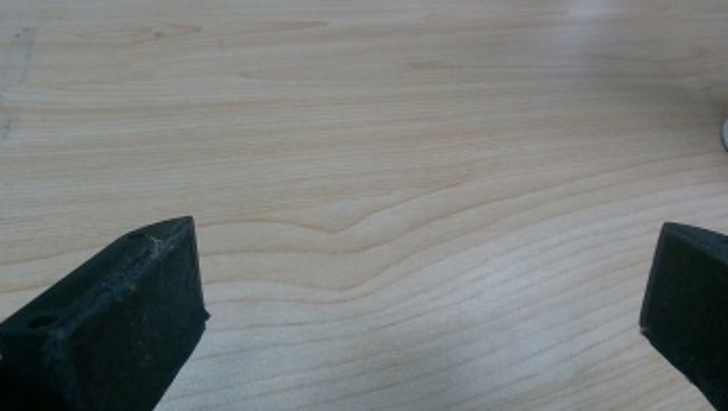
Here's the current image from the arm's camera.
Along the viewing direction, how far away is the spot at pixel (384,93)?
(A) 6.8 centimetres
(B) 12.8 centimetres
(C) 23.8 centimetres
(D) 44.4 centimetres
(C)
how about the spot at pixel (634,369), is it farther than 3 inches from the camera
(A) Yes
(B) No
(A)
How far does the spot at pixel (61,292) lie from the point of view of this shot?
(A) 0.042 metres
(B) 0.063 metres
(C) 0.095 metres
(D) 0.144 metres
(B)
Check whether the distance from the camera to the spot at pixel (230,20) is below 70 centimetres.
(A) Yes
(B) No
(A)
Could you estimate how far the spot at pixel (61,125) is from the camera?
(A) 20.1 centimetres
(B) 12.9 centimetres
(A)
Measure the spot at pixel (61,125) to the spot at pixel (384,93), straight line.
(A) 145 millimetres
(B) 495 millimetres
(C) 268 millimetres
(A)
